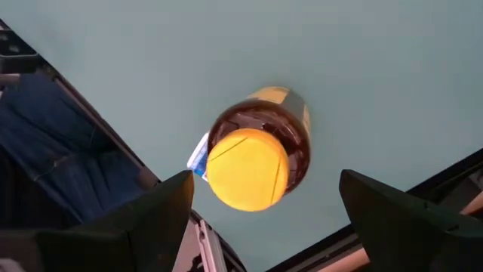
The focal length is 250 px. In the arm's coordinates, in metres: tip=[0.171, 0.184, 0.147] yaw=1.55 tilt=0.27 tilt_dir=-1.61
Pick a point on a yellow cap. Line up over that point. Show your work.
Yellow cap: at (256, 163)
Spot straight below the gripper: (273, 159)
Offset right in the picture ≈ -0.008 m
Offset up in the picture ≈ -0.002 m
Picture right, in the arm's axes = (cos(yaw), sin(yaw)) = (cos(1.55), sin(1.55)) = (0.021, 1.000)
Picture up, in the arm's axes = (-sin(yaw), cos(yaw)) = (-1.000, 0.021)
Move = offset right × picture right + offset up × picture up = -0.008 × (0.021, 1.000) + (-0.002) × (-1.000, 0.021) = (0.002, -0.008) m
New position = tip + move = (0.171, 0.184) + (0.002, -0.008) = (0.173, 0.176) m
Distance to move = √(0.002² + (-0.008)²) = 0.008 m
Lined up to begin with (within 0.02 m)? 0.008 < 0.02, so yes
